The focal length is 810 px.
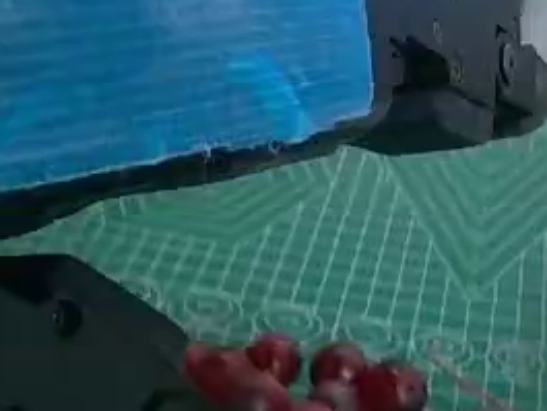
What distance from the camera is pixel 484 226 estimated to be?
358 millimetres

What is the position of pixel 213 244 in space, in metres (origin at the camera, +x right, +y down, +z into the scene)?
(-0.024, 0.017, 0.348)

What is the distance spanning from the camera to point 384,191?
0.378 meters

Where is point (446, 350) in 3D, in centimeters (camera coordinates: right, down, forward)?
(6.6, 5.5, 29.9)

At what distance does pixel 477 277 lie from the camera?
33.0cm

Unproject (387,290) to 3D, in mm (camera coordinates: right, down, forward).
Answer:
(46, 35, 325)

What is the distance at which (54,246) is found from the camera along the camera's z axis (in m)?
0.348

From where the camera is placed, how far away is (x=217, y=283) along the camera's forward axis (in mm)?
328

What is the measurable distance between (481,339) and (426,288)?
35mm

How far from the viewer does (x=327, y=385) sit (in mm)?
225

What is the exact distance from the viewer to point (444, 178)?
1.266ft

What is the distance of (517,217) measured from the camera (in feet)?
1.189

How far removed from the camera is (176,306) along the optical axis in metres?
0.317
